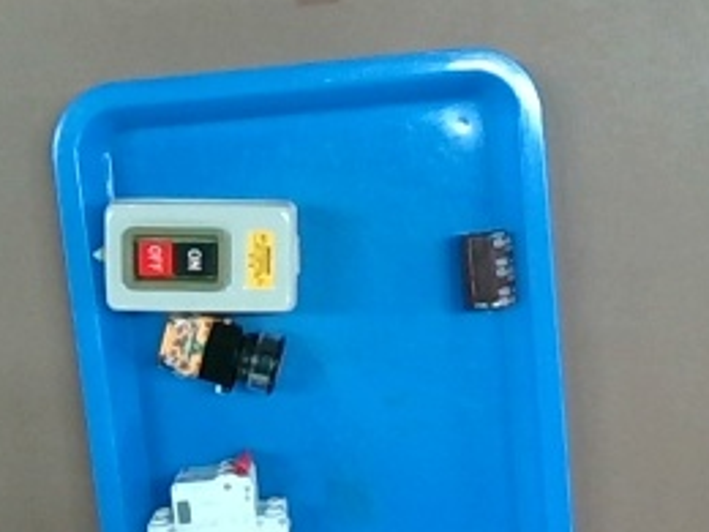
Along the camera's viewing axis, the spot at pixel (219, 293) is 54.8 cm out.
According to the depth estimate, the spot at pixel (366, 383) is 60.9 cm from the camera.
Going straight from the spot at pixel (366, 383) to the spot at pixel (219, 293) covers 11.2 cm.
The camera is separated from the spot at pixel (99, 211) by 58.2 cm.
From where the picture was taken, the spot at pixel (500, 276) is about 58.2 cm away.
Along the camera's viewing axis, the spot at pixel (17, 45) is 58.9 cm out.
